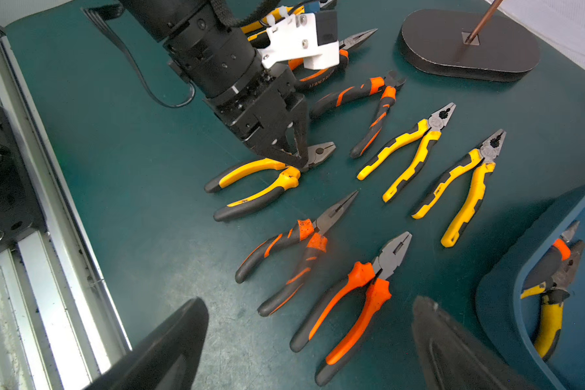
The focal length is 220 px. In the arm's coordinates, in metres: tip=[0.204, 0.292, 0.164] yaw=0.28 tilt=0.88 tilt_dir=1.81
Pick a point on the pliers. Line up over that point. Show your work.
Pliers: pixel (373, 273)
Spot straight below the gripper: (298, 303)
Offset right in the image ≈ 0.079 m
Offset up in the image ≈ 0.027 m
Image right, in the arm's axes = (cos(yaw), sin(yaw)) = (cos(0.28), sin(0.28)) = (0.961, 0.276)
Image up, in the arm's axes = (-sin(yaw), cos(yaw)) = (-0.276, 0.961)
Move = offset right * image right + offset up * image up = 0.079 * (0.961, 0.276) + 0.027 * (-0.276, 0.961) = (0.068, 0.048) m
Goal = tip + move = (0.204, 0.292) + (0.068, 0.048) = (0.272, 0.340) m
Length of the move = sqrt(0.068^2 + 0.048^2) = 0.083 m
Lined up already (within 0.02 m)? 0.083 >= 0.02, so no
